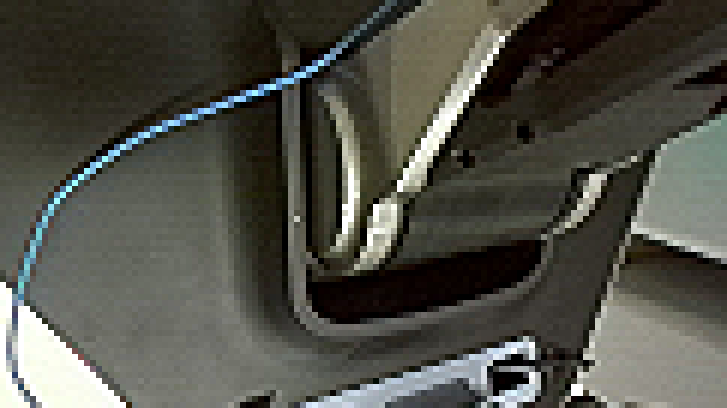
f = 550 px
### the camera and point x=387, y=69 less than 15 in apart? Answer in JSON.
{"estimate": true}

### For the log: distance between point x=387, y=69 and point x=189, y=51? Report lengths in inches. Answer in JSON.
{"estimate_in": 4.8}

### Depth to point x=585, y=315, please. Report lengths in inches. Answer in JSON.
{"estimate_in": 19.2}

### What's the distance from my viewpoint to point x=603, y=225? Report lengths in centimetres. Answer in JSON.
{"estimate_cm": 48.6}

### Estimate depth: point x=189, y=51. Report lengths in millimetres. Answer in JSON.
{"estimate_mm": 304}

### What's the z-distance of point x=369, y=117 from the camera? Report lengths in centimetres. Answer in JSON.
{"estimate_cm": 27.2}

